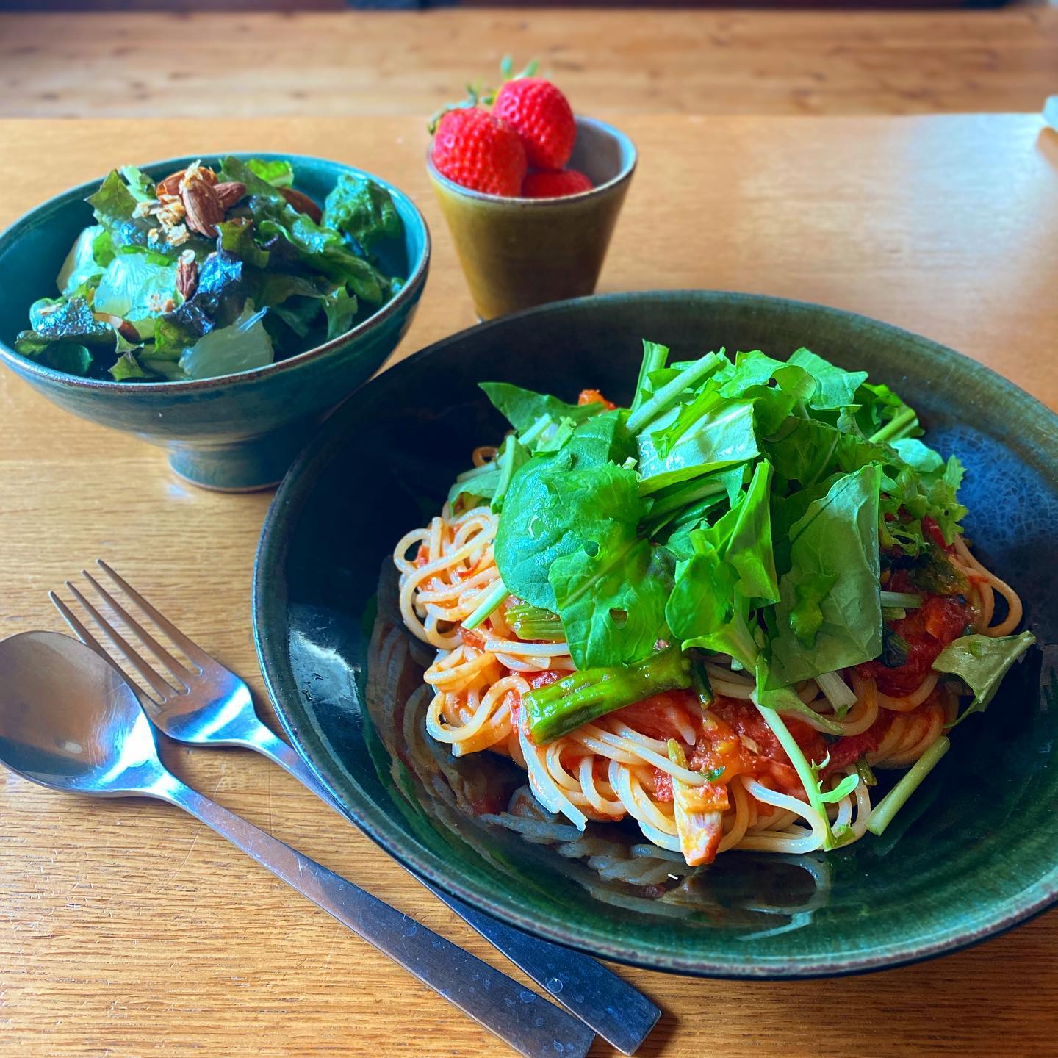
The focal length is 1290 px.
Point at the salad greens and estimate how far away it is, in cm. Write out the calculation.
Pixel: (724, 536)
Opposite edges: (453, 507), (1028, 634)
Size in pixels = √((1028 - 453)² + (634 - 507)²) = 589 px
Physical size ≈ 15.5 cm
Distance = focal length × physical size / size in pixels = 1290 × 15.5 / 589 = 33.9 cm
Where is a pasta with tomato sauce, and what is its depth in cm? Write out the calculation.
Pixel: (727, 613)
Opposite edges: (404, 596), (1028, 634)
Size in pixels = √((1028 - 404)² + (634 - 596)²) = 625 px
Physical size ≈ 16.8 cm
Distance = focal length × physical size / size in pixels = 1290 × 16.8 / 625 = 34.7 cm
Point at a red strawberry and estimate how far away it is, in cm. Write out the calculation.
Pixel: (480, 151)
Opposite edges: (438, 123), (521, 182)
Size in pixels = √((521 - 438)² + (182 - 123)²) = 102 px
Physical size ≈ 3.6 cm
Distance = focal length × physical size / size in pixels = 1290 × 3.6 / 102 = 45.5 cm
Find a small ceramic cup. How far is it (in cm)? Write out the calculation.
Pixel: (541, 228)
Opposite edges: (466, 281), (636, 156)
Size in pixels = √((636 - 466)² + (281 - 156)²) = 211 px
Physical size ≈ 7.6 cm
Distance = focal length × physical size / size in pixels = 1290 × 7.6 / 211 = 46.5 cm
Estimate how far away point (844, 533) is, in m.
0.331
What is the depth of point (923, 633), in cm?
35.7
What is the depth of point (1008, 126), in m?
0.639
